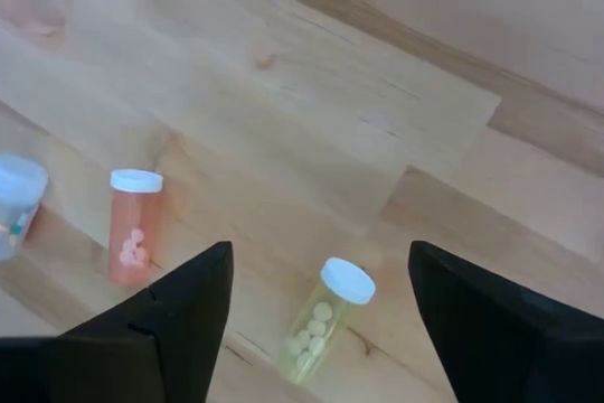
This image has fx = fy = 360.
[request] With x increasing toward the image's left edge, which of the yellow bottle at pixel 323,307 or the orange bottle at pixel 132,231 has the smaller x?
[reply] The yellow bottle
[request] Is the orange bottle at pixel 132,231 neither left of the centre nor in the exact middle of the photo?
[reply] No
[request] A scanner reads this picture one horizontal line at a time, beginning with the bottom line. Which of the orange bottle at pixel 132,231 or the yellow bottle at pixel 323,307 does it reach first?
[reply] The yellow bottle
